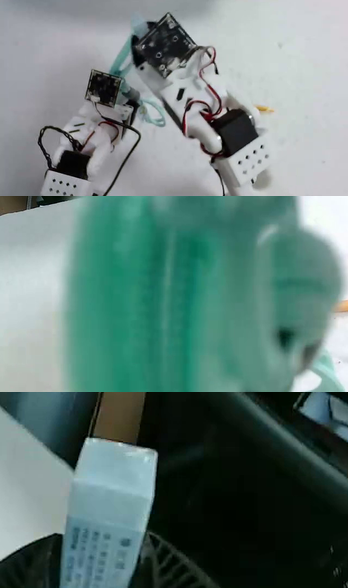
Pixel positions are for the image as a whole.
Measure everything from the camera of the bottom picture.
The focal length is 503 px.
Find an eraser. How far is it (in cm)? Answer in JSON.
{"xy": [102, 529], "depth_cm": 11.9}
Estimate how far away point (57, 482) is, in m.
0.566
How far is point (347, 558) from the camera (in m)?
0.453
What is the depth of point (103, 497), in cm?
11.5
